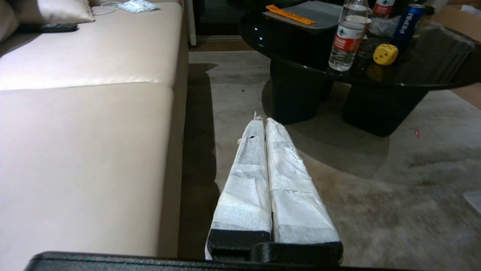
grip width for the yellow die (mm):
64
depth to the yellow die (mm):
722
